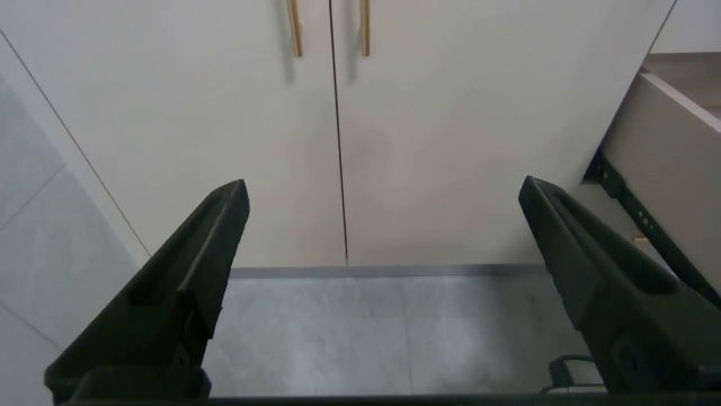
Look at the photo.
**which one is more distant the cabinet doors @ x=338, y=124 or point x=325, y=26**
The cabinet doors @ x=338, y=124 is further.

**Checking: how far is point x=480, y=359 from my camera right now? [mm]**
Somewhere near 716 mm.

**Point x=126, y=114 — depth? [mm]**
493 mm or so.

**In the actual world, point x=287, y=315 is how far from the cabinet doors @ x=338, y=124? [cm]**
approx 45.8 cm

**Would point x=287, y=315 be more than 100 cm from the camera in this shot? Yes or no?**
no

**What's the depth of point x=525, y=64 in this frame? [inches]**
I'd say 18.4 in.

